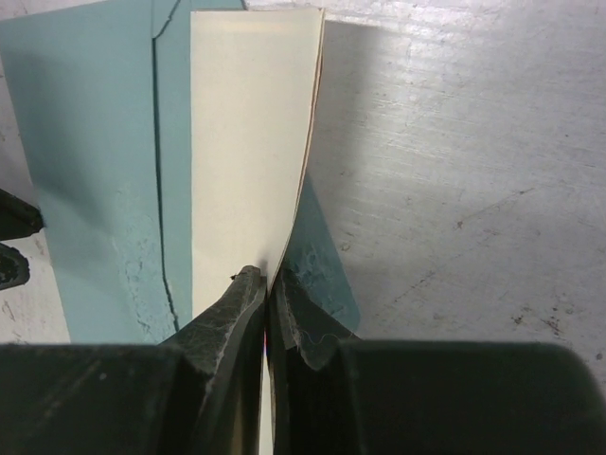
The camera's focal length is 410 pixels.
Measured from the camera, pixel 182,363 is 38 mm away.
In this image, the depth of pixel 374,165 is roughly 126 mm.
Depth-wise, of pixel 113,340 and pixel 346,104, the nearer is pixel 346,104.
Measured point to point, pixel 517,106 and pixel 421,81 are 25 mm apart.
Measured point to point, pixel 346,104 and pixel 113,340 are 176 mm apart.
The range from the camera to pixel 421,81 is 113 mm.
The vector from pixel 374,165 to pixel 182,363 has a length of 99 mm.
